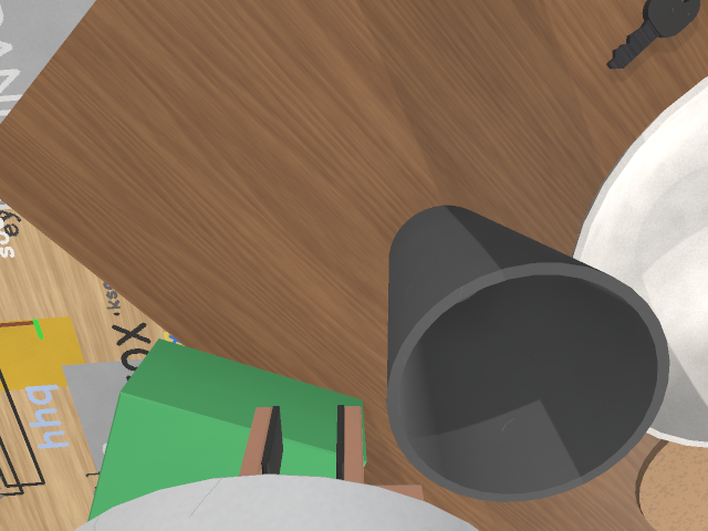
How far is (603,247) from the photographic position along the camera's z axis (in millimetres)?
208

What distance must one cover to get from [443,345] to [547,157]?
94 mm

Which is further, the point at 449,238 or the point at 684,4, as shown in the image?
the point at 684,4

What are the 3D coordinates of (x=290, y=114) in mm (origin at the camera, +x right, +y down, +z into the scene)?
(-26, -63, 194)

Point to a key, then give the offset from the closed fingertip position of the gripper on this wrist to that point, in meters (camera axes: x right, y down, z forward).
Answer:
(654, 27), offset (0.129, -0.135, 0.065)

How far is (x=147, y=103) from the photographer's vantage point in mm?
191

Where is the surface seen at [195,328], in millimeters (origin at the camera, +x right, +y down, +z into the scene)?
(-77, 30, 227)

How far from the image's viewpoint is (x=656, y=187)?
20.5cm

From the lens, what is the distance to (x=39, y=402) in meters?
0.240

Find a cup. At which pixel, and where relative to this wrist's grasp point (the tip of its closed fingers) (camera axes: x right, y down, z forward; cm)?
(513, 360), offset (7.2, -0.5, 5.8)

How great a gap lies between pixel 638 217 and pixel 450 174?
88mm

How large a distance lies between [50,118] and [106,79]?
0.098 ft

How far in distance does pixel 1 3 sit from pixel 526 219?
0.229 metres

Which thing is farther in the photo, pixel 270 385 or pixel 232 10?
pixel 270 385

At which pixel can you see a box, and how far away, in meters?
(209, 424), 0.193 meters

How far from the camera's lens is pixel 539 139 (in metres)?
0.200

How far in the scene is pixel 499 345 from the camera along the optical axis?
0.186 m

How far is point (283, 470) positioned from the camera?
20.2 cm

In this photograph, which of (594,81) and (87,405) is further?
(87,405)

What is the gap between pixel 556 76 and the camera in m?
0.192
